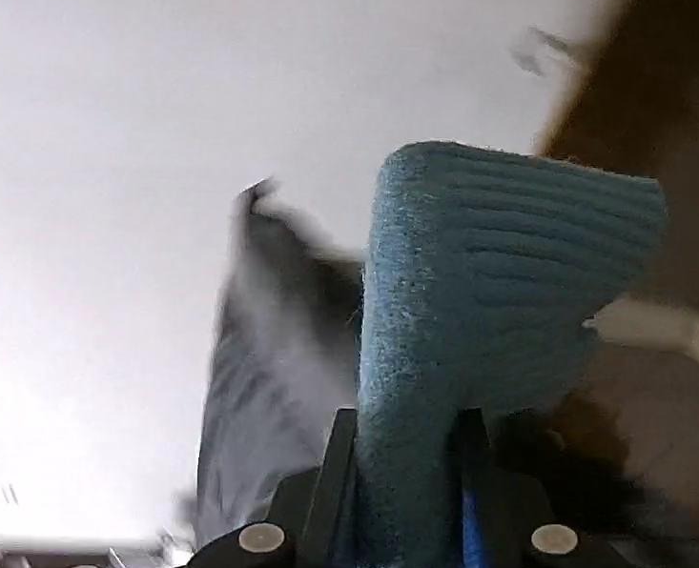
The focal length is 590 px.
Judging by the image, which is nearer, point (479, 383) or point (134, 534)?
point (479, 383)

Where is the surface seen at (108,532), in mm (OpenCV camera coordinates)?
(-631, 632, 1352)

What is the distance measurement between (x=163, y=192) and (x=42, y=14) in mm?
343

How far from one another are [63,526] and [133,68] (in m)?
1.129

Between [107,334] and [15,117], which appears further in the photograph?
[107,334]

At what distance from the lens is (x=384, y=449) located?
0.321ft

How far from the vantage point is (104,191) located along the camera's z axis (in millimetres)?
876

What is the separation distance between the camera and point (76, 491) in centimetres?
123.9

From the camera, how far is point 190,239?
3.183ft

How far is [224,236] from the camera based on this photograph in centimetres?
98.5

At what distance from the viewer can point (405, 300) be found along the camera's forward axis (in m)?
0.100

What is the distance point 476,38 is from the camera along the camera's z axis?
35.03 inches

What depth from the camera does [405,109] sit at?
938mm

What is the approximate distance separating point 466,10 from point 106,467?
1170mm

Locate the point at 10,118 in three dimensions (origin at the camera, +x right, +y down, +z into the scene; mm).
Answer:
(-509, -240, 761)

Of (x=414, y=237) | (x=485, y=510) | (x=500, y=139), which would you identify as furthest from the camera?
(x=500, y=139)

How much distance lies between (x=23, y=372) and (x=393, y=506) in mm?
1129

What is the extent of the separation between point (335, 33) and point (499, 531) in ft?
2.828

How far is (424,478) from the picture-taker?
0.098m

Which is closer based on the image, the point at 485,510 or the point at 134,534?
the point at 485,510

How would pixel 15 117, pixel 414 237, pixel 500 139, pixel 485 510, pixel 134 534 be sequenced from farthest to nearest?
pixel 134 534
pixel 500 139
pixel 15 117
pixel 414 237
pixel 485 510

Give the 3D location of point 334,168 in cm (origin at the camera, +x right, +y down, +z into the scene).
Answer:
(-2.6, -18.9, 96.7)
